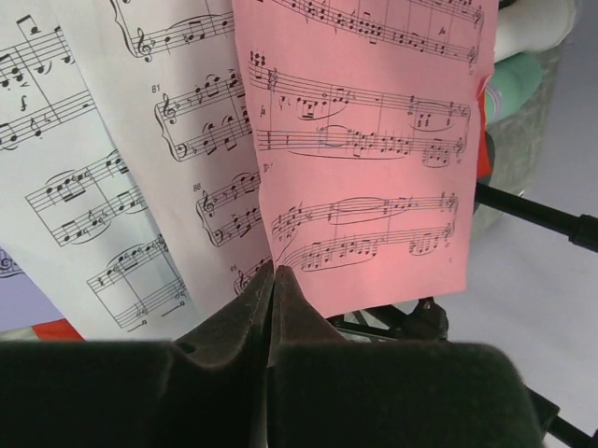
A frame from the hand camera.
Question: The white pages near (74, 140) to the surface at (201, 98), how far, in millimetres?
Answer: 51

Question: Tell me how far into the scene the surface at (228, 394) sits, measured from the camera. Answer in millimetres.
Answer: 49

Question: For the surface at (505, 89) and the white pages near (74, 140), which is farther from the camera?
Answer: surface at (505, 89)

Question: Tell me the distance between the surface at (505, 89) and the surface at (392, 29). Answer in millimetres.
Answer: 154

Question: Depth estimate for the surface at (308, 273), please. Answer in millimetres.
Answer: 209

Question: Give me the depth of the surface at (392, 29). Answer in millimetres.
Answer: 200

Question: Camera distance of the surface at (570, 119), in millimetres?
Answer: 477

